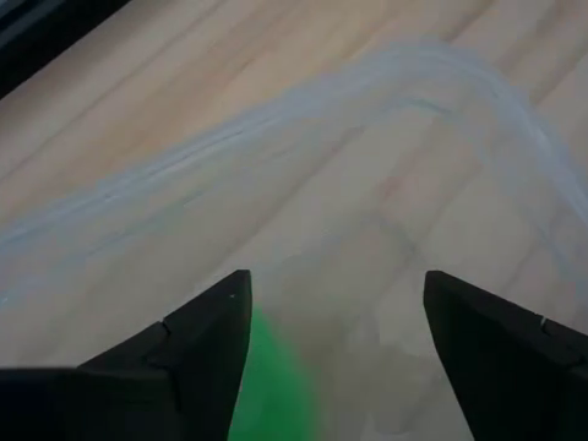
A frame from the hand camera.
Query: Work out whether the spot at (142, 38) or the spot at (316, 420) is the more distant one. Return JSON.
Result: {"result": "spot at (142, 38)"}
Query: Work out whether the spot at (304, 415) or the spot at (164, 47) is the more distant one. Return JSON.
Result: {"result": "spot at (164, 47)"}
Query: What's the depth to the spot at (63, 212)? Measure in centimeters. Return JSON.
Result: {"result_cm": 16.5}
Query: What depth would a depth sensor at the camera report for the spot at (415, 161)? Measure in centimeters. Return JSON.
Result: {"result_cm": 16.5}
